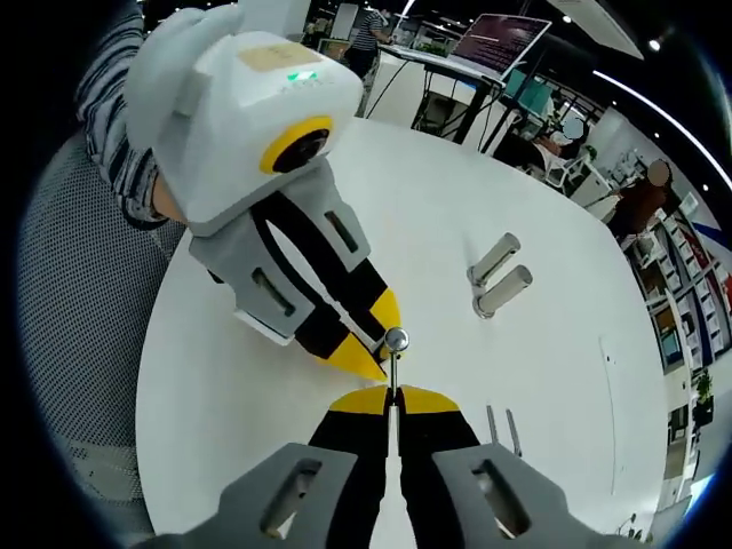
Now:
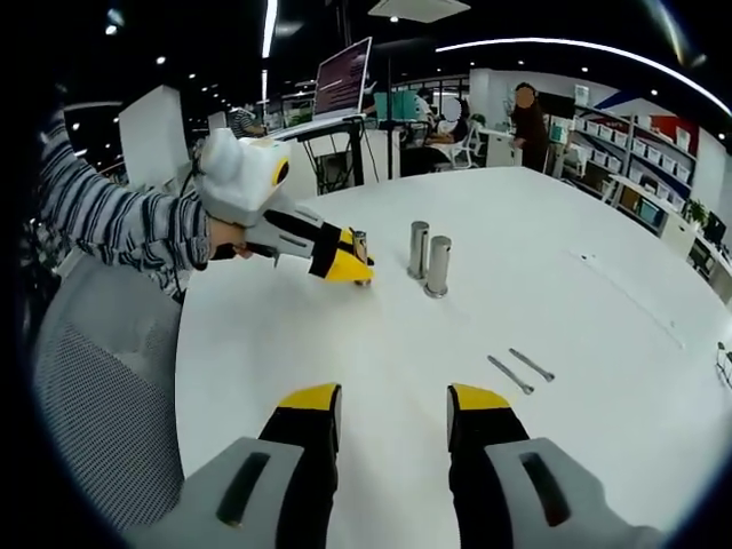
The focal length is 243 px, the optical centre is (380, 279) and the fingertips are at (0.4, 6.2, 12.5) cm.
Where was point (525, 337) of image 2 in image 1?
[523, 404]
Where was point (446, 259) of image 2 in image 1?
[516, 291]
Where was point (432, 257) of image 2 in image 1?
[504, 280]
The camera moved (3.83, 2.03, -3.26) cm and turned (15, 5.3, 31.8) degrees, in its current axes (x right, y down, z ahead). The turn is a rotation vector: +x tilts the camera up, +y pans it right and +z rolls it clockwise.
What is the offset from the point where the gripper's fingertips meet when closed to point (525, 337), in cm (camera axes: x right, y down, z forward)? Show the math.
Match in image 1: (523, 404)
Lens distortion: too large to triangulate
Depth by eye ≈ 20.2 cm
Right of the camera ≈ 14.2 cm
Down from the camera ≈ 5.7 cm
Offset = (right, down, depth) - fingertips = (14.2, 5.7, 20.2) - (0.4, 6.2, 12.5) = (13.8, -0.5, 7.7) cm
Is that point where the fingertips would close? no
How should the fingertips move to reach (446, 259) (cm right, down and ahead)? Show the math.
Match in image 1: (516, 291)
Lens distortion: too large to triangulate
Depth by eye ≈ 22.8 cm
Right of the camera ≈ 6.4 cm
Down from the camera ≈ -2.0 cm
Offset = (right, down, depth) - fingertips = (6.4, -2.0, 22.8) - (0.4, 6.2, 12.5) = (6.0, -8.2, 10.3) cm
Is that point where the fingertips would close? no
